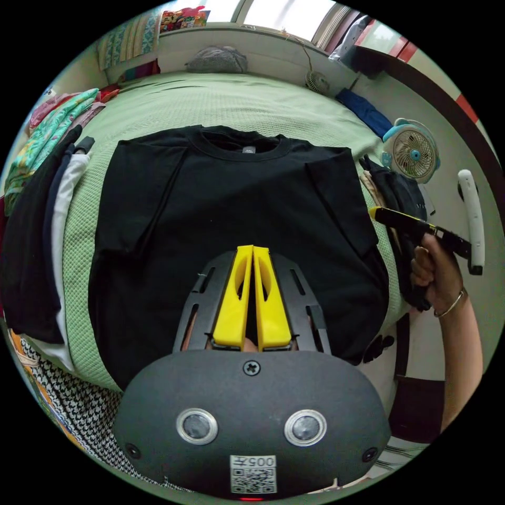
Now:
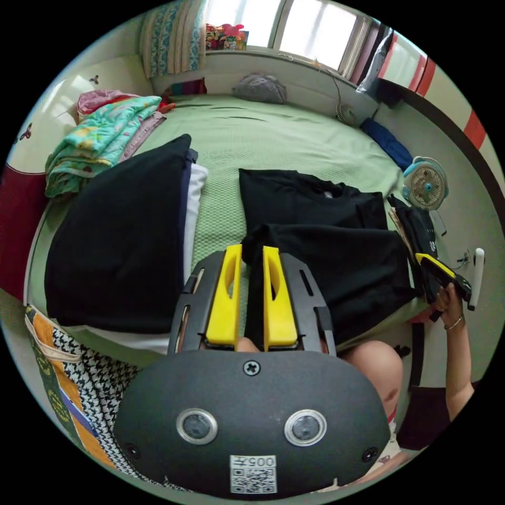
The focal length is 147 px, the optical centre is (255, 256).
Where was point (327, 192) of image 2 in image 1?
[247, 146]
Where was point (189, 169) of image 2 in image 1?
[66, 163]
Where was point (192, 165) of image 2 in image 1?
[74, 156]
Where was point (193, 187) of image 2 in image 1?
[66, 182]
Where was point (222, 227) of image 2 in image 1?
[84, 221]
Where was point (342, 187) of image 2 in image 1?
[278, 138]
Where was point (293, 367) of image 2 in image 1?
on the gripper
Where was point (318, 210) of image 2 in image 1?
[217, 170]
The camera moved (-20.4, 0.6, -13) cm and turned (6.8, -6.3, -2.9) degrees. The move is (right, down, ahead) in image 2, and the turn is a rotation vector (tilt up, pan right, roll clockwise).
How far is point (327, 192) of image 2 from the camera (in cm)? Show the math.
Match in image 1: (247, 146)
Lens distortion: too large to triangulate
Depth by eye: about 41.0 cm
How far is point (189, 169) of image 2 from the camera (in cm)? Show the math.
Match in image 1: (66, 163)
Lens distortion: too large to triangulate
Depth by eye: about 27.8 cm
